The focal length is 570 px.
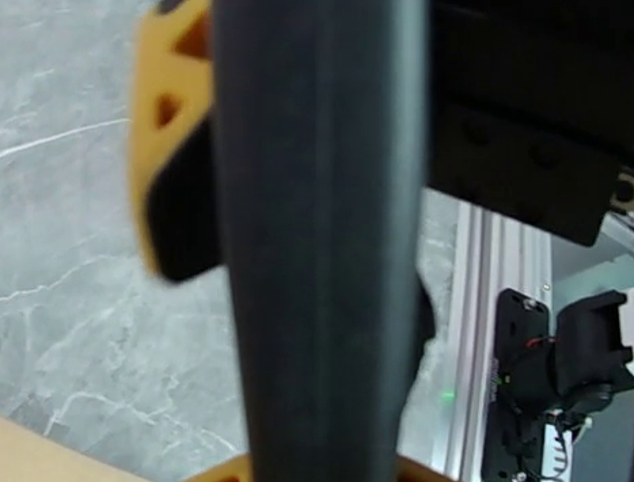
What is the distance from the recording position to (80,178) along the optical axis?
414 mm

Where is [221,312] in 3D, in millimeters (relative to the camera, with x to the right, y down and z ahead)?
(-71, 54, 422)

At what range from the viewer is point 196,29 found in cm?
7.9

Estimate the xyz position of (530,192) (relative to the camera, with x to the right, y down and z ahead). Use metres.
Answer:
(0.046, -0.010, 0.118)

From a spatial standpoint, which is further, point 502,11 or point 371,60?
point 502,11

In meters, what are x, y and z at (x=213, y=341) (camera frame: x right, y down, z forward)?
(-0.075, 0.074, 0.410)

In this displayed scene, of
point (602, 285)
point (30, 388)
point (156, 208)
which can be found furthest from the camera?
point (602, 285)

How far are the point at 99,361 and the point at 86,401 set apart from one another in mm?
30

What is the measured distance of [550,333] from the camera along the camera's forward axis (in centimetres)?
55.5

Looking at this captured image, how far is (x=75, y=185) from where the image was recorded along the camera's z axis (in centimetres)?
41.0

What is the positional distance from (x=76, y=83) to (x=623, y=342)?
19.27 inches

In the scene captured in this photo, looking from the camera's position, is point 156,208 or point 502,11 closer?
point 156,208

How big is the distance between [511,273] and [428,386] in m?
0.165

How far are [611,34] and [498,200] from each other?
1.84 inches

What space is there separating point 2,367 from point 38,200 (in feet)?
0.426

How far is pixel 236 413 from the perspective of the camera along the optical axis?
392 mm

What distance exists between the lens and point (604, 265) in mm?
649

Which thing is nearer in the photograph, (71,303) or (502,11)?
(502,11)

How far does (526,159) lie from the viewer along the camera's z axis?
0.114 m

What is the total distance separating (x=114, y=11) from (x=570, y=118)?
0.502 meters

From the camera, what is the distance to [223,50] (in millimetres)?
40

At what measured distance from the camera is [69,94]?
0.438m

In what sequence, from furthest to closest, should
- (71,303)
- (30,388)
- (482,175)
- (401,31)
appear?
(71,303), (30,388), (482,175), (401,31)
